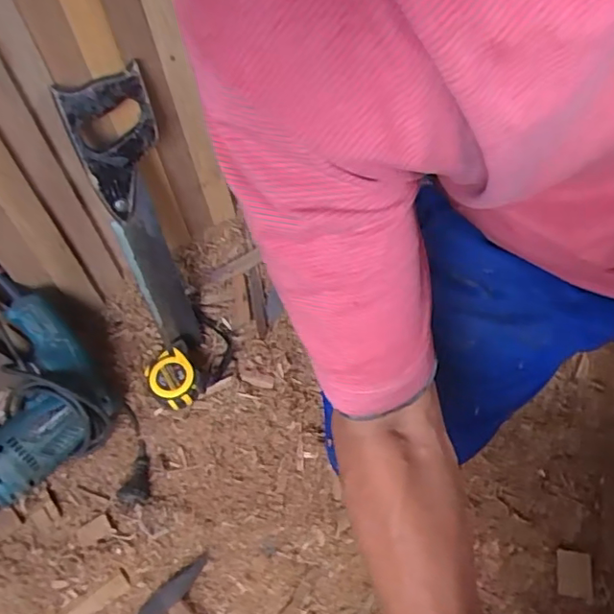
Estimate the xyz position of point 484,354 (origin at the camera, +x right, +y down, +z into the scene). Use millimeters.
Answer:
(171, 46, 567)

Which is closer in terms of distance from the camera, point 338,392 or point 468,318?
point 338,392

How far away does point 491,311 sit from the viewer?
0.54 meters

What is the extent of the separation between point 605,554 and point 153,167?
0.70 meters

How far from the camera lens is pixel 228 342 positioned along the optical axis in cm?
77.4

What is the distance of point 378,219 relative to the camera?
295 mm

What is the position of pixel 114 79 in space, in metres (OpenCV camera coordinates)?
(-0.200, -0.237, 0.610)

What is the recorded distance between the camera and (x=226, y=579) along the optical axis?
65.7 centimetres

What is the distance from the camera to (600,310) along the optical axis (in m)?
0.50

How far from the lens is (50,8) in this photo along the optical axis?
0.56 m

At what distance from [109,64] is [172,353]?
336 millimetres

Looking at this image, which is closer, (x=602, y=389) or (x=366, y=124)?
(x=366, y=124)

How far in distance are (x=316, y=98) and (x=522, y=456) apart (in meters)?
0.62

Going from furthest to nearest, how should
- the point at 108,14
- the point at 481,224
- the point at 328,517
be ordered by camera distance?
the point at 328,517, the point at 108,14, the point at 481,224

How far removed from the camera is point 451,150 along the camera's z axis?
0.876 ft

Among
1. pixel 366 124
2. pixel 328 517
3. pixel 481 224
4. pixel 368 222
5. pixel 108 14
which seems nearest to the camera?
pixel 366 124

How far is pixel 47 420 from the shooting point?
2.116 feet

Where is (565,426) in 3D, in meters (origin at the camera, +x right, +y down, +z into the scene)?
(0.330, 0.153, 0.749)

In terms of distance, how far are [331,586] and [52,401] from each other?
37.3 cm

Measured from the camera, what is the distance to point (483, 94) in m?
0.23

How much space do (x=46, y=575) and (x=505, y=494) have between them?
52.8 cm

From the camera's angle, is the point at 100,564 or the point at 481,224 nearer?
the point at 481,224

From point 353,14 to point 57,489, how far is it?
621mm
